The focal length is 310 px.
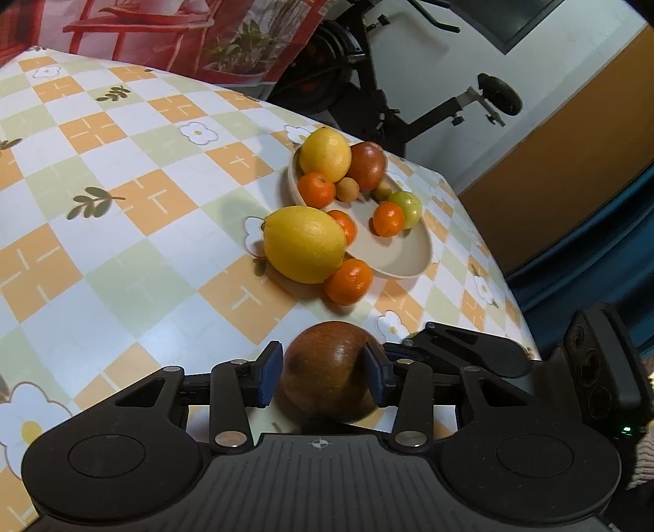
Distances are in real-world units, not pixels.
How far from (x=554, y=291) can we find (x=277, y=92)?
137.9 cm

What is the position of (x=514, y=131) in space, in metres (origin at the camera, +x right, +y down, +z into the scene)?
(0.906, -0.685, 1.102)

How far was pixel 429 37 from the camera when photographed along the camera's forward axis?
3.426 feet

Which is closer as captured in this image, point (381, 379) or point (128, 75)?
point (381, 379)

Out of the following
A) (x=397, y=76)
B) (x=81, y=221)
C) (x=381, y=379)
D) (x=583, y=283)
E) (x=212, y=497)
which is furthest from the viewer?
(x=397, y=76)

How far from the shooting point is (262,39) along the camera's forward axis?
827mm

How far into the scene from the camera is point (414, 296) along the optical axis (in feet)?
1.08

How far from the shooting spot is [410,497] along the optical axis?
44 millimetres

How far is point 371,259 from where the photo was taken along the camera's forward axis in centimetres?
31.3

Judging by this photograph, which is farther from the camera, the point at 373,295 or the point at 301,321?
the point at 373,295

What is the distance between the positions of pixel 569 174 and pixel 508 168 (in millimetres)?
206

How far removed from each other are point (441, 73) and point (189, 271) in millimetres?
1479

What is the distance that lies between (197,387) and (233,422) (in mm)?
31

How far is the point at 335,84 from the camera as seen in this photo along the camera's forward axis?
1.13m

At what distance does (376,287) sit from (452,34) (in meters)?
1.44

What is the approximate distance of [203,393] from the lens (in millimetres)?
90

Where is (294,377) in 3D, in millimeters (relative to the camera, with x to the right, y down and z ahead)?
(-13, 50, 147)

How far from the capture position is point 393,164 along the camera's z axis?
515 mm

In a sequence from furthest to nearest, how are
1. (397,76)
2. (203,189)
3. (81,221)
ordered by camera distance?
(397,76) > (203,189) > (81,221)

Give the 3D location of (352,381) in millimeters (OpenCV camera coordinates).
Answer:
(16, 50, 142)

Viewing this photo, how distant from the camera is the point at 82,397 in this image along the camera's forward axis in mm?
119

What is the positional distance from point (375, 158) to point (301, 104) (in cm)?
113.7
